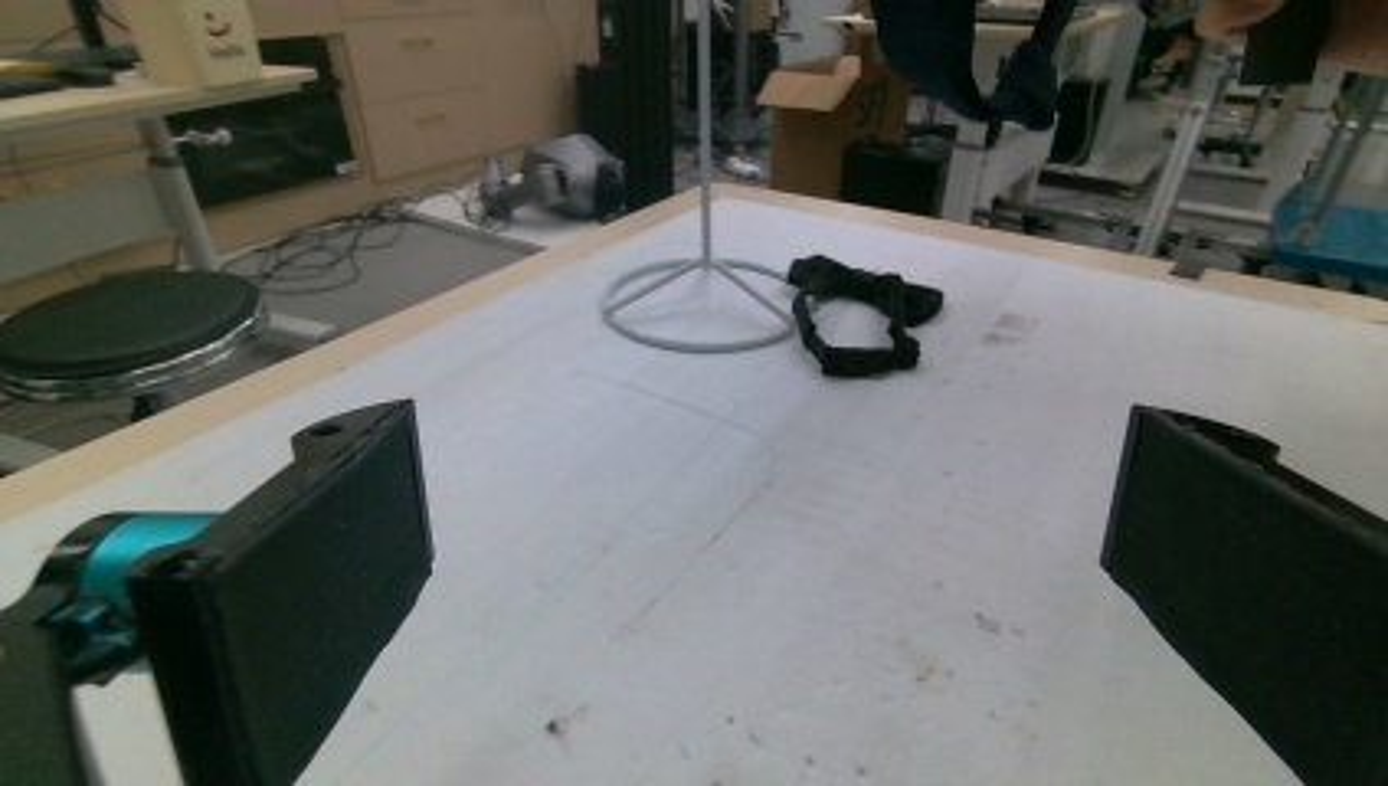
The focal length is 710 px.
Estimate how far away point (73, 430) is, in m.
1.418
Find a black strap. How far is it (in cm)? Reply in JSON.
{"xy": [826, 280], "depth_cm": 45.6}
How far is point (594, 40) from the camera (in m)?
3.251
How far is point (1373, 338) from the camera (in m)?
0.430
